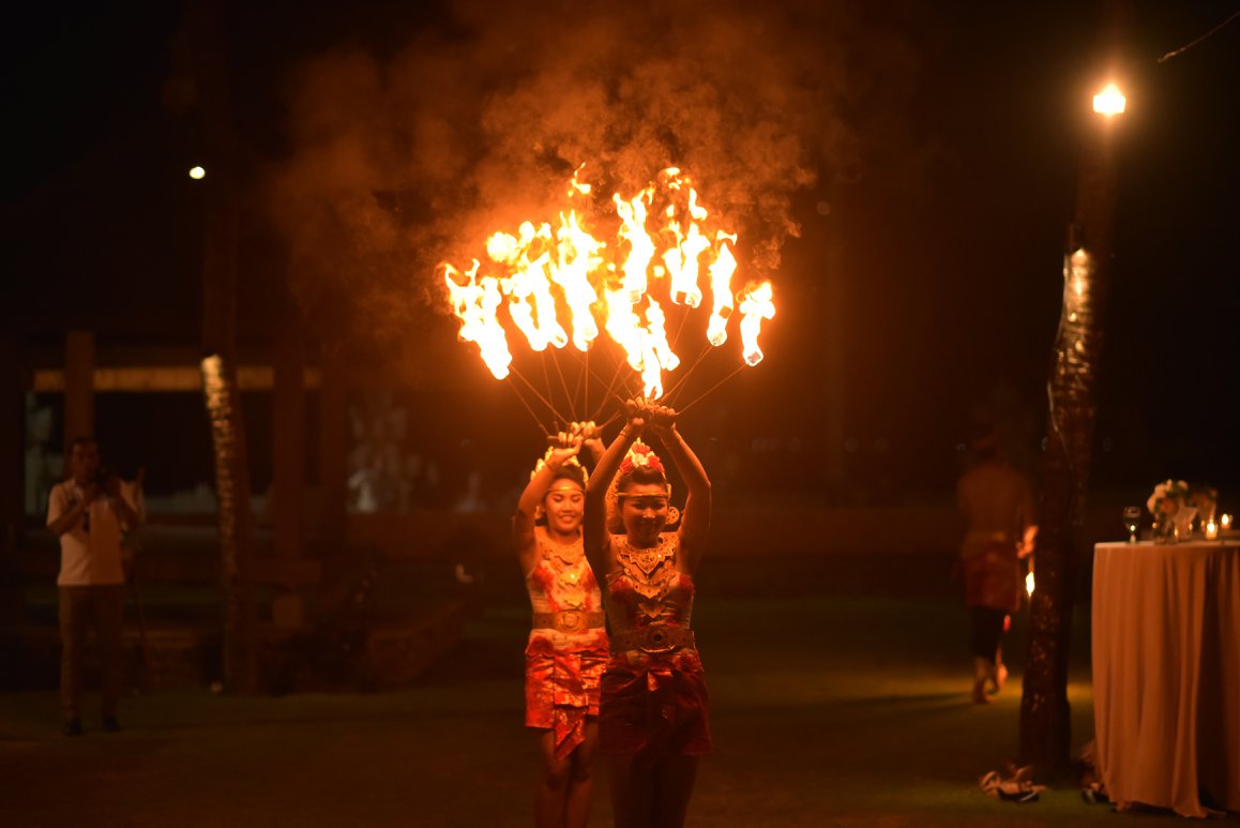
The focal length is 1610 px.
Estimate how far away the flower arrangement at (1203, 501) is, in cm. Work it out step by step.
Edges: (1203, 485), (1203, 521)
Real size ≈ 20.6 cm
Size in the image = 521 − 485 = 36 px
Distance = focal length × real size / size in the image = 1610 × 20.6 / 36 = 921.3 cm
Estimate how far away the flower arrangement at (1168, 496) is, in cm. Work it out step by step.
Edges: (1148, 498), (1186, 498)
Real size ≈ 21.1 cm
Size in the image = 1186 − 1148 = 38 px
Distance = focal length × real size / size in the image = 1610 × 21.1 / 38 = 894.0 cm
